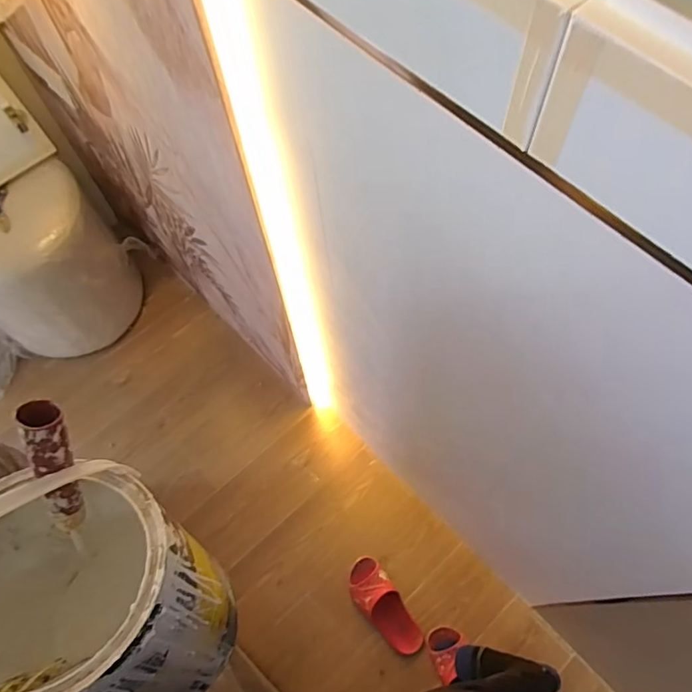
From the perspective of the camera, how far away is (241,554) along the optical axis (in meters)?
1.364

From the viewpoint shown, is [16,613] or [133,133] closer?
[16,613]

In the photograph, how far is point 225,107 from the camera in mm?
760

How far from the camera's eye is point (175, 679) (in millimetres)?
379

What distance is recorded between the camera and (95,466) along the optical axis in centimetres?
35.9

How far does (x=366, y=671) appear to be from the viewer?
1223 millimetres

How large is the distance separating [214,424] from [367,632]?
0.772m

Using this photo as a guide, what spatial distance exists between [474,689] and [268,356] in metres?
1.089

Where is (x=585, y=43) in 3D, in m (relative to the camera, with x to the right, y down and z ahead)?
(0.151, -0.184, 0.341)

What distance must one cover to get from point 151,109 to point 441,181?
1.996 ft

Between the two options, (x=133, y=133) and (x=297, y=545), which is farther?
(x=297, y=545)

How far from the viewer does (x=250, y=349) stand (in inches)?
67.19

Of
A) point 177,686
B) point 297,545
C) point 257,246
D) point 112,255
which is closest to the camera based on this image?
point 177,686

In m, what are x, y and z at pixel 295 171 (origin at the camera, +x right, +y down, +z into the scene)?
(-0.072, -0.256, 0.837)

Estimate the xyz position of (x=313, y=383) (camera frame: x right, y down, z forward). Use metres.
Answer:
(-0.086, 0.122, 1.496)

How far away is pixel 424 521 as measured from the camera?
144.2 centimetres

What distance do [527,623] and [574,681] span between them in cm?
17.1

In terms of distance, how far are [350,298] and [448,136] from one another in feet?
1.272

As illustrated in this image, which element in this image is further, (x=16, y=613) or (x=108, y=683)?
(x=16, y=613)

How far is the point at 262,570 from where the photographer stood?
1359mm

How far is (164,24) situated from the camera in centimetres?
73.8

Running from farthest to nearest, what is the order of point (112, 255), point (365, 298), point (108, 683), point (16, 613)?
point (112, 255), point (365, 298), point (16, 613), point (108, 683)

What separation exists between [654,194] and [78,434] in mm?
1567
